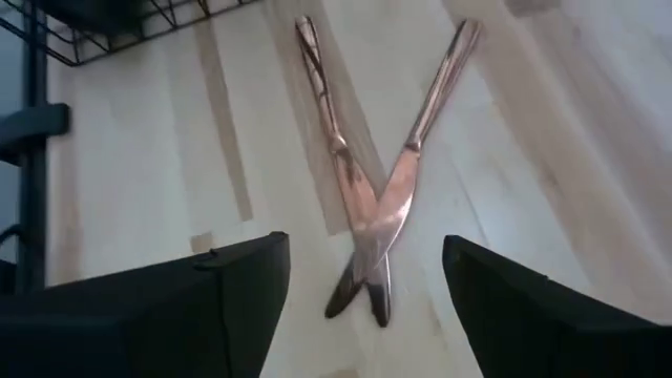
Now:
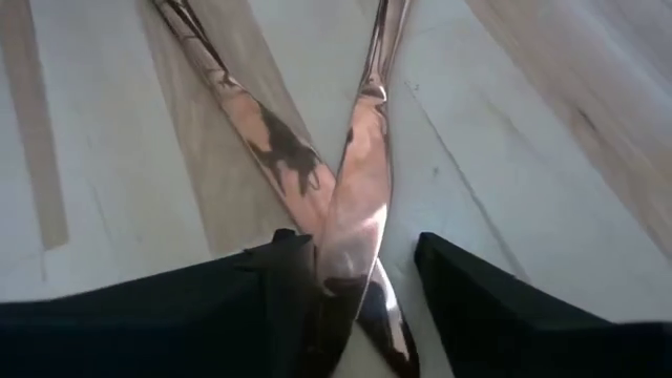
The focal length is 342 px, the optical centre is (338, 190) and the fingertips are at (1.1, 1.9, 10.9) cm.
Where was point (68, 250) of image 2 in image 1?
[254, 223]
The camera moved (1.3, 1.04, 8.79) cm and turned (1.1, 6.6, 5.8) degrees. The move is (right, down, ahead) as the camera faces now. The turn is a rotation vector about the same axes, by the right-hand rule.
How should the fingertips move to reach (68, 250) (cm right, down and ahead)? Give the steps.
Match in image 1: (254, 223)
Lens distortion: small
Corrected for the turn = (254, 223) rotated by (-1.1, -6.6, -5.8) degrees = (215, 242)
Parallax in x = 215 - 68 = 147 px
Pixels from centre = 215 - 338 = -123 px
Depth = (focal length * move right - pixels from centre * move ahead) / parallax = (342 * 1.3 - (-123) * 8.79) / 147 = (444.6 - (-1081.17)) / 147 = 1525.77 / 147 = 10.4 cm
Right of the camera = (x - centre x) * depth / focal length = (68 - 338) * 10.4 / 342 = -8.2 cm
Down from the camera = (y - centre y) * depth / focal length = (250 - 190) * 10.4 / 342 = 1.8 cm
Offset = (right, down, depth) - fingertips = (-8.2, 1.8, 10.4) - (1.1, 1.9, 10.9) = (-9.3, -0.1, -0.5) cm
Between the fingers? no
